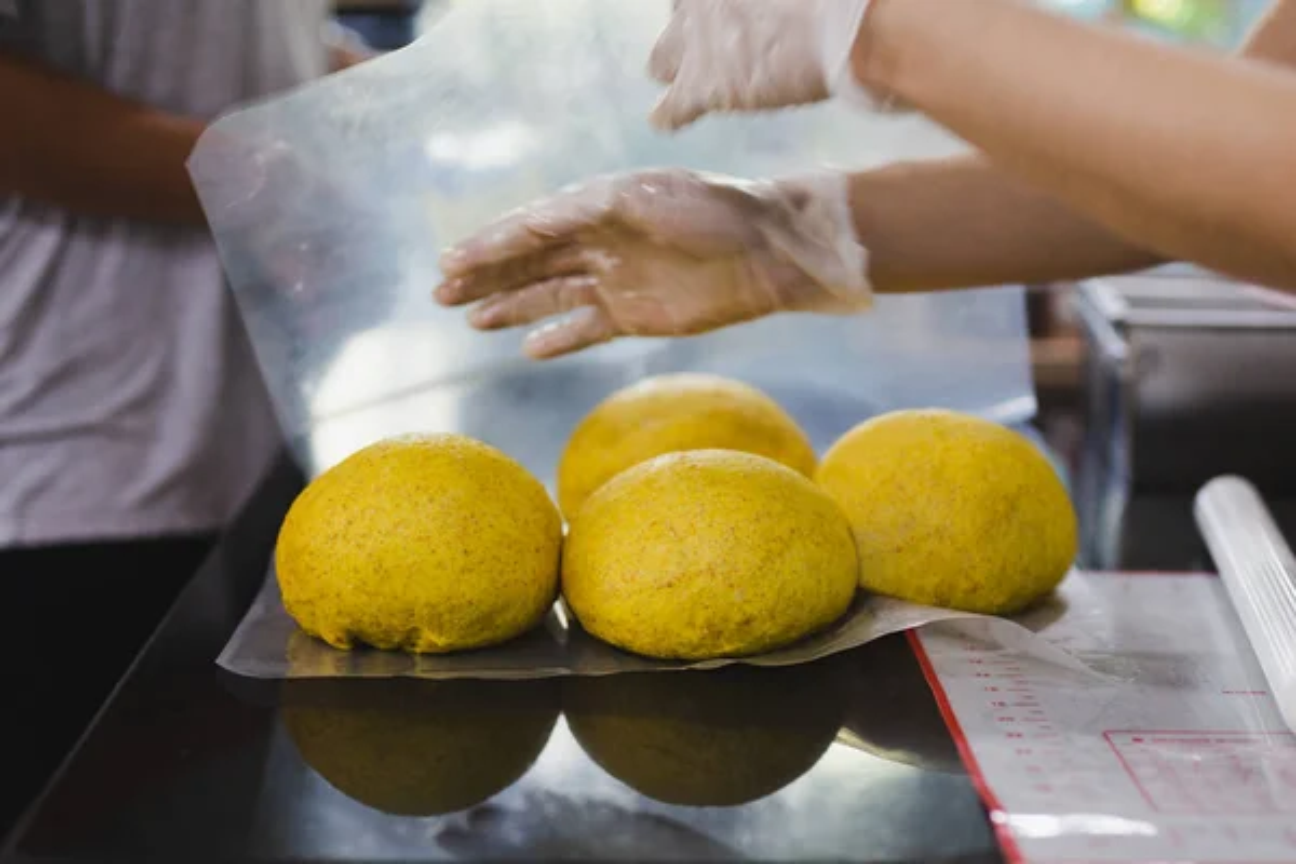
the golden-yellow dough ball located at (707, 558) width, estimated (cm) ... 13
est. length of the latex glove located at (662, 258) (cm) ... 22
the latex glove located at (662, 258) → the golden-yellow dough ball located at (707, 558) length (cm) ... 23
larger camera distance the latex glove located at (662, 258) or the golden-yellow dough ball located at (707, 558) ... latex glove
